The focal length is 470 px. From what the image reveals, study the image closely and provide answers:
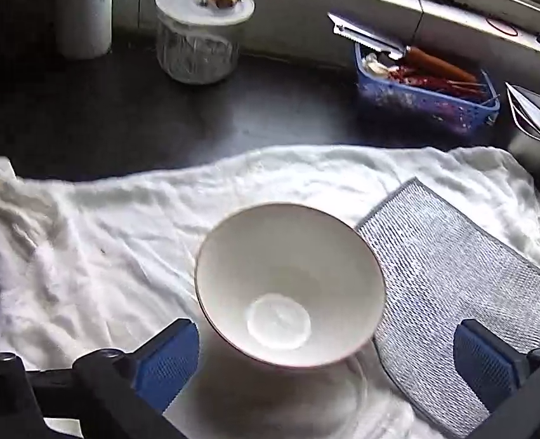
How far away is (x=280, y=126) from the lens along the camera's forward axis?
46.4 centimetres

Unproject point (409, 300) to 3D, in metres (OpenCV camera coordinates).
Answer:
(0.106, 0.063, 0.349)

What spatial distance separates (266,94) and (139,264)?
0.248 meters

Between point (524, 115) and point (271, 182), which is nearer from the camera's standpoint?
point (271, 182)

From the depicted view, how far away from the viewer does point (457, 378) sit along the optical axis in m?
0.312

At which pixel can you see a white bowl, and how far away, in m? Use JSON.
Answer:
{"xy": [289, 284], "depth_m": 0.321}

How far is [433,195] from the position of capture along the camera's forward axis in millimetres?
428

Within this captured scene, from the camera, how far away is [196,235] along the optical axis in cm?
36.2

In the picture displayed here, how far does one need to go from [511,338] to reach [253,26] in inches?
16.92

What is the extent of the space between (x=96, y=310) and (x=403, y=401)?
215 mm

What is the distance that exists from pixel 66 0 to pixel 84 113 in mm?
132

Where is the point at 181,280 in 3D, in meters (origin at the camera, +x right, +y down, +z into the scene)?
(-0.064, 0.043, 0.335)

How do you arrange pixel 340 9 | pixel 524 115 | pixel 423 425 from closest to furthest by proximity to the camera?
pixel 423 425
pixel 524 115
pixel 340 9

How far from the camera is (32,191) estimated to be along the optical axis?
1.110 feet

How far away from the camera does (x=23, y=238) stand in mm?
320

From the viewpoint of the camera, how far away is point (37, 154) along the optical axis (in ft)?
1.276

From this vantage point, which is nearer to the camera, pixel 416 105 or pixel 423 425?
pixel 423 425

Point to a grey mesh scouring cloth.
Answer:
[457,284]

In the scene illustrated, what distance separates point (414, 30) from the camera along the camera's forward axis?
1.651ft

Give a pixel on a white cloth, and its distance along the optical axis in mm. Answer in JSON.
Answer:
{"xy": [108, 246], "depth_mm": 341}
